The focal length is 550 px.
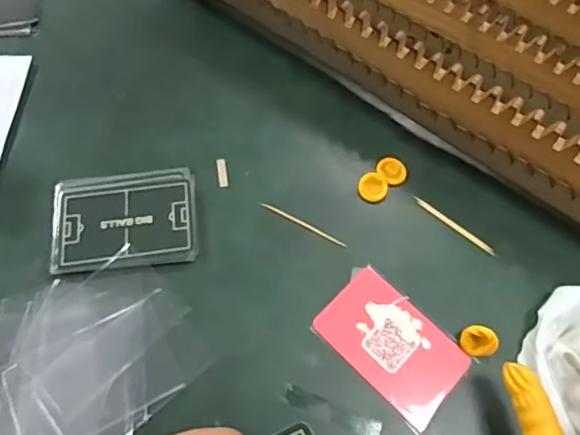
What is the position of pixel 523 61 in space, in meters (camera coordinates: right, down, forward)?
(0.156, -0.104, 0.353)

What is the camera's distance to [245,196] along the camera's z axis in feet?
1.238

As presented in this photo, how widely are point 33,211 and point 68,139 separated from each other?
0.057 meters

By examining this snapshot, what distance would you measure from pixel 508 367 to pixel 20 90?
37.6cm

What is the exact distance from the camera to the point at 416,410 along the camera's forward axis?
1.067 ft

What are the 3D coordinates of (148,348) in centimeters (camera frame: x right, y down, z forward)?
(-8.3, 7.7, 33.5)

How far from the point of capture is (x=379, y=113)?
0.405m

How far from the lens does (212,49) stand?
0.427 meters

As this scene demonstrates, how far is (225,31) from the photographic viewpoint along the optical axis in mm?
437

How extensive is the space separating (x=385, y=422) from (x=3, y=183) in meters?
0.289

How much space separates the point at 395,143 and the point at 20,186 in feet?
0.852

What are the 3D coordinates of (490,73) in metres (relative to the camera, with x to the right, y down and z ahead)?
(0.142, -0.102, 0.377)

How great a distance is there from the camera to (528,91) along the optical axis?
36.8 cm

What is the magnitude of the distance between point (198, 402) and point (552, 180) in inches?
9.96

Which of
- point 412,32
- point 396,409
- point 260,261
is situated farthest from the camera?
point 412,32

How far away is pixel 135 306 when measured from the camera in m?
0.344

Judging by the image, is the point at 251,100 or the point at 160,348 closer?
the point at 160,348

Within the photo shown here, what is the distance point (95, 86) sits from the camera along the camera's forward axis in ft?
1.344

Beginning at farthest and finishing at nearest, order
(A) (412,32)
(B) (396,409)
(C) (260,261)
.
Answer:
(A) (412,32)
(C) (260,261)
(B) (396,409)

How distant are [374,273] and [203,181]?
0.429 feet

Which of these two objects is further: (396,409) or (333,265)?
(333,265)

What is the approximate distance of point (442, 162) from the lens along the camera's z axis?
388 millimetres

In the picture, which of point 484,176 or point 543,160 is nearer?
point 543,160
